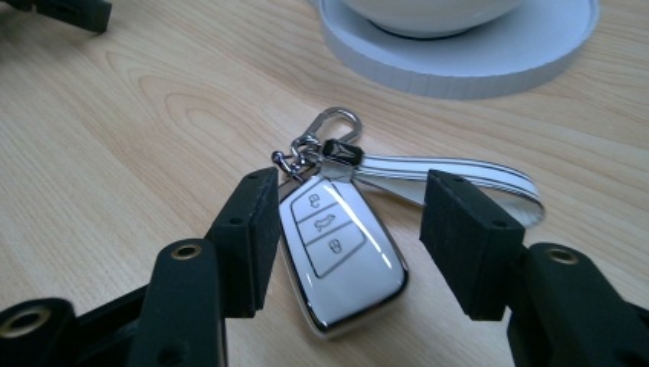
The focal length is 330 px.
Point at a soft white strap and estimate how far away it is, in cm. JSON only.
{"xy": [397, 173], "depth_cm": 13.4}
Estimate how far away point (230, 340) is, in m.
0.122
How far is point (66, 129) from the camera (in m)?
0.192
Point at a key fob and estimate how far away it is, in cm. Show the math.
Pixel: (345, 263)
Opposite edges: (297, 189), (370, 314)
Apparent size = √((370 - 297)² + (314 - 189)²) = 145 px
Physical size ≈ 5.6 cm
Depth = focal length · physical size / apparent size = 330 · 5.6 / 145 = 12.7 cm
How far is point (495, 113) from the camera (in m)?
0.173
